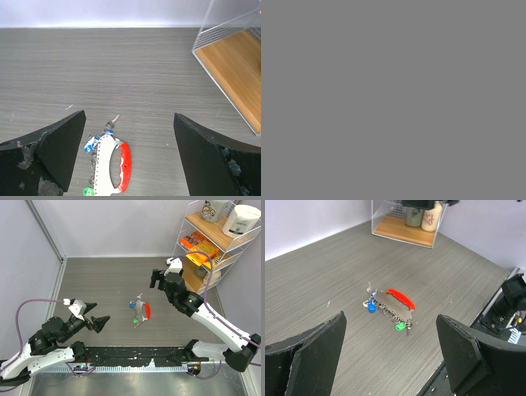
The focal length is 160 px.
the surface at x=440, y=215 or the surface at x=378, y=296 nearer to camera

the surface at x=378, y=296

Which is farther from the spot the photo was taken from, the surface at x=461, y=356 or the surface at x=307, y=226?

the surface at x=307, y=226

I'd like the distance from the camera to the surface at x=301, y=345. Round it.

3 inches

